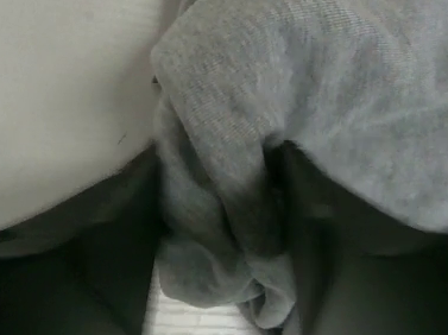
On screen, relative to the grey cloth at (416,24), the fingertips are lower.
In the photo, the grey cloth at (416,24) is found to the right of the gripper.
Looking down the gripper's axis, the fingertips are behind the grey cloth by 2.0 inches.
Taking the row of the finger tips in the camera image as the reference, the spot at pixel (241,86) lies above it.
